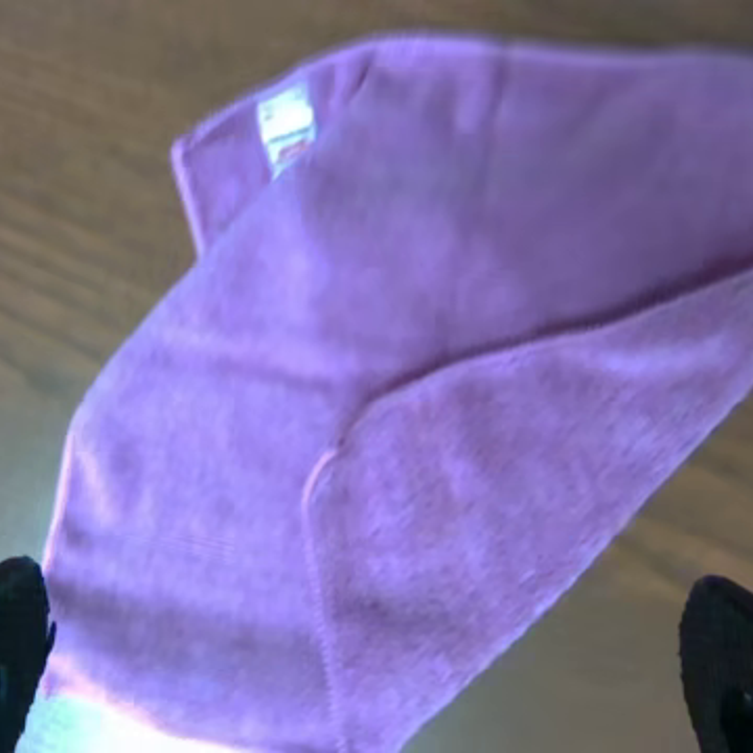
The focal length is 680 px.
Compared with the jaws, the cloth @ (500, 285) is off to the right.
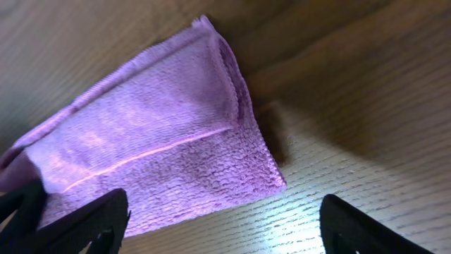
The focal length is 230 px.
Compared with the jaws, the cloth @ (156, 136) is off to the left.
